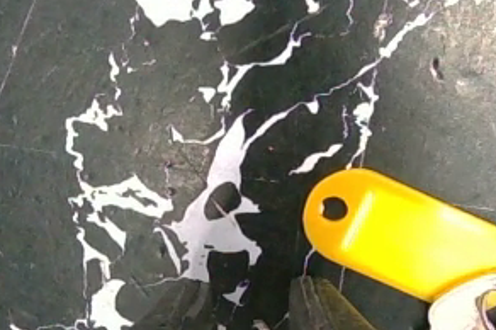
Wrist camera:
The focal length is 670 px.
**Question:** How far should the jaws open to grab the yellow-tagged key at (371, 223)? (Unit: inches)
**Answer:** Something like 0.8in.

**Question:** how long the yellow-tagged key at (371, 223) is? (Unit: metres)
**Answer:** around 0.041m

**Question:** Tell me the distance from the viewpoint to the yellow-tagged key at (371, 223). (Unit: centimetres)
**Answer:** It's 14.3cm away.

